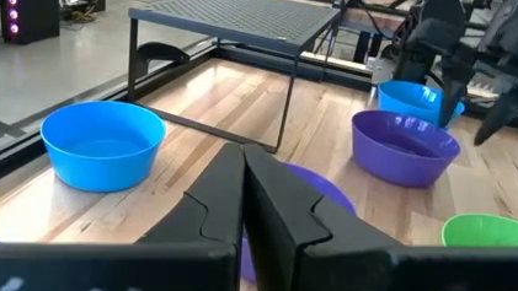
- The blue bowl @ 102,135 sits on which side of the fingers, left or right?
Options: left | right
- left
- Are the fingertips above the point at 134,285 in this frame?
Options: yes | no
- yes
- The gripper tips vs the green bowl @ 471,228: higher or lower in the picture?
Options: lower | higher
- higher
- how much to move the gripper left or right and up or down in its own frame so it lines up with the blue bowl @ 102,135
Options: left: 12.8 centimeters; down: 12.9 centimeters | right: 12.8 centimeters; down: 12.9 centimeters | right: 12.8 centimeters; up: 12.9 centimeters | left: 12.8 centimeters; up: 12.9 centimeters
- left: 12.8 centimeters; down: 12.9 centimeters
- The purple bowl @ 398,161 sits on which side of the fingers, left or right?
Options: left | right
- right
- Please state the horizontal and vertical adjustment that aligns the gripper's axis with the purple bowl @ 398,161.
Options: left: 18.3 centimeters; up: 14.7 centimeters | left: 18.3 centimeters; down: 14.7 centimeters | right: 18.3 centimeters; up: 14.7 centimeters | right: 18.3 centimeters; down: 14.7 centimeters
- right: 18.3 centimeters; down: 14.7 centimeters
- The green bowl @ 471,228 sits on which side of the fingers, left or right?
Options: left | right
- right
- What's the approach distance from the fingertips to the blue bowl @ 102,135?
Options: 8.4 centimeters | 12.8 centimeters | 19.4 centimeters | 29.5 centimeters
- 29.5 centimeters
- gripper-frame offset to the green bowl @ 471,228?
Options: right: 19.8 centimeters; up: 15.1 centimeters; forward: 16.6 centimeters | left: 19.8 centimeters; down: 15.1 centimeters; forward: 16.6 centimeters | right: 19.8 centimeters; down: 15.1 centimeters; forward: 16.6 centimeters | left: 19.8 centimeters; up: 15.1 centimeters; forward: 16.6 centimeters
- right: 19.8 centimeters; down: 15.1 centimeters; forward: 16.6 centimeters
